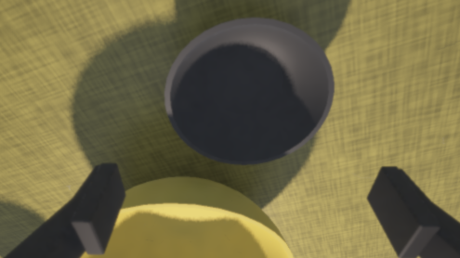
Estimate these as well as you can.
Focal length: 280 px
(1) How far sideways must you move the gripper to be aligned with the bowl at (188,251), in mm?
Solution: 43 mm to the left, approximately.
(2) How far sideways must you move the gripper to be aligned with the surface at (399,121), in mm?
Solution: 118 mm to the right, approximately.
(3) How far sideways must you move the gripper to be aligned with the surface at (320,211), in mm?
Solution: 84 mm to the right, approximately.
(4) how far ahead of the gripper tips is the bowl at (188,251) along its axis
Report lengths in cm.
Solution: The bowl at (188,251) is 8.1 cm ahead.
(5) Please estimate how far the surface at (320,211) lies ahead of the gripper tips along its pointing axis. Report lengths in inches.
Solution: That'd be 3.7 in.
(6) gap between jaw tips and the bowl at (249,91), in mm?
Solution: That's about 86 mm.
